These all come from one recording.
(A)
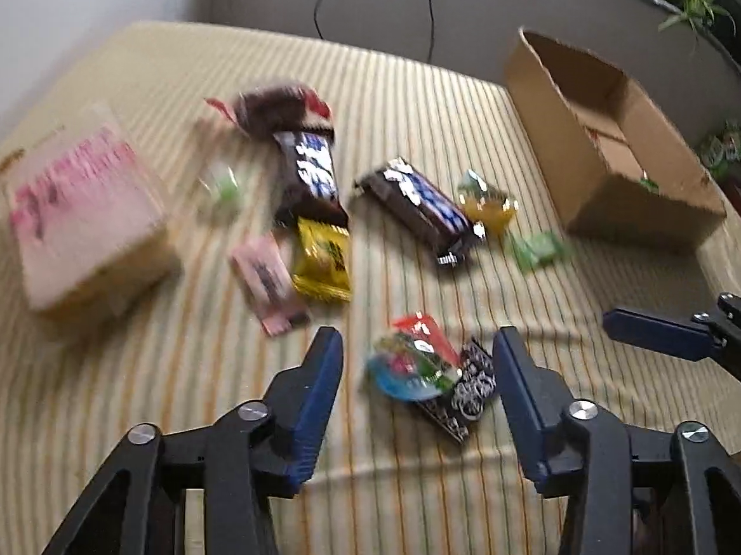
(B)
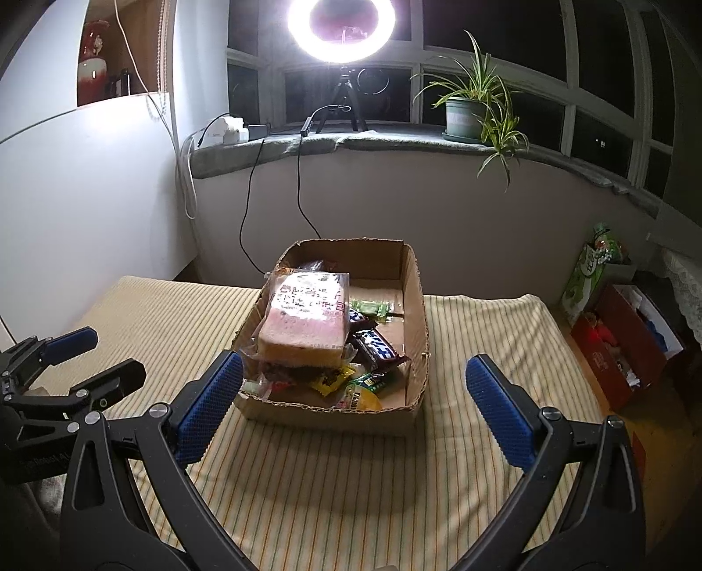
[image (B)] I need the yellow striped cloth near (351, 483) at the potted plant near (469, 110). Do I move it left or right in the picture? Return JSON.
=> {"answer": "right"}
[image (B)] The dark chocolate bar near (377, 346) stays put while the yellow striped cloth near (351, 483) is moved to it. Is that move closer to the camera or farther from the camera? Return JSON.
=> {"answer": "farther"}
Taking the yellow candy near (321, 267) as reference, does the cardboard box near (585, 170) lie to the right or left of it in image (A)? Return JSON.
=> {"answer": "right"}
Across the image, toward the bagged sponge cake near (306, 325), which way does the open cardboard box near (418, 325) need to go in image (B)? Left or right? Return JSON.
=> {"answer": "left"}
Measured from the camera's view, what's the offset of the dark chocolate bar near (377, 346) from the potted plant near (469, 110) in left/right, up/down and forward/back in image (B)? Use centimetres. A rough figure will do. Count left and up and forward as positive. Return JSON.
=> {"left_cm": 25, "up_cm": -46, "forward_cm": -23}
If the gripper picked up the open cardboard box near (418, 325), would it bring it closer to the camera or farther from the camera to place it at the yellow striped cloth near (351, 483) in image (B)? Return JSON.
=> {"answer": "closer"}
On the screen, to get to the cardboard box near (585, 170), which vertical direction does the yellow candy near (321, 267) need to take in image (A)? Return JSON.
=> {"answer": "up"}
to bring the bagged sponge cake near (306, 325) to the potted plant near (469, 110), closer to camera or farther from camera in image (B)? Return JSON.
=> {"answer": "farther"}
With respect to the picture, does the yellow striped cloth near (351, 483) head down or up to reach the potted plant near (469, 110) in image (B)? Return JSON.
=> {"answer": "up"}
